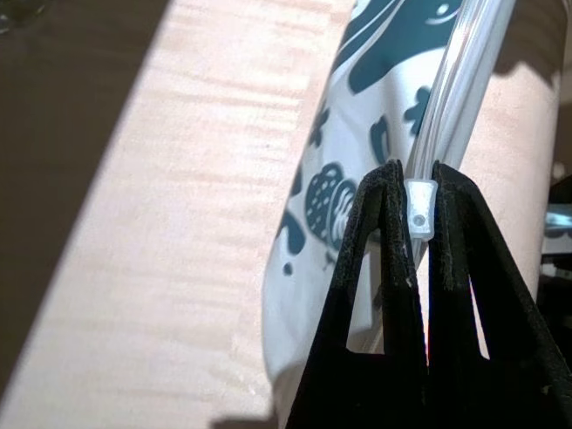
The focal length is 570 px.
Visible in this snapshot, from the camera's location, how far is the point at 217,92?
27.4 centimetres

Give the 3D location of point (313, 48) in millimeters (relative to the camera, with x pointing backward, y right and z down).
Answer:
(-281, 14, -83)

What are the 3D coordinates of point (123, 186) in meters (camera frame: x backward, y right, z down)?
(-0.262, -0.070, -0.013)

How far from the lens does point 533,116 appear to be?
26.9 cm

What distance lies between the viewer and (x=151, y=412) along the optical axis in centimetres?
23.2

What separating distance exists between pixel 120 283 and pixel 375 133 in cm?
14.3

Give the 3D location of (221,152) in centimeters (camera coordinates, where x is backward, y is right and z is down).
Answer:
(-26.5, -2.9, -2.9)

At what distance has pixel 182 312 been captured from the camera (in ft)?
0.800

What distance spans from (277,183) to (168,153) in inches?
2.01

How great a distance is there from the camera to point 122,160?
0.872 ft

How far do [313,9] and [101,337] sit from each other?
0.183 meters

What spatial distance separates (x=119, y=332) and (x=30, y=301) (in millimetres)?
39

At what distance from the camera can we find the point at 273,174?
26.1 centimetres

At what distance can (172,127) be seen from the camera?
0.885ft

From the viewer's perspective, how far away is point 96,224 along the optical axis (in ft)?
0.844

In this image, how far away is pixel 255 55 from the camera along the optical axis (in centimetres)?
28.0

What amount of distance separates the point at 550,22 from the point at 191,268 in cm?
22.7

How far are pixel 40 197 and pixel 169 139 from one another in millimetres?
59
